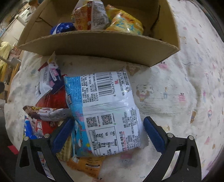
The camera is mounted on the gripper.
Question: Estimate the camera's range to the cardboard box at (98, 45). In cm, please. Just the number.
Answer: 9.4

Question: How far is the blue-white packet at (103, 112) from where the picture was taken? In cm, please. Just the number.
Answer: 7.9

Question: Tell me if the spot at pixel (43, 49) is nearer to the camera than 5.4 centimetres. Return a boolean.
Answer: False

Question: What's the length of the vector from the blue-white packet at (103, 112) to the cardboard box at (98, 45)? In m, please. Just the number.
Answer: 0.079

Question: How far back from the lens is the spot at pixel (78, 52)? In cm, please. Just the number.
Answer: 13.4

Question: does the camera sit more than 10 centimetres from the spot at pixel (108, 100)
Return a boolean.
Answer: False

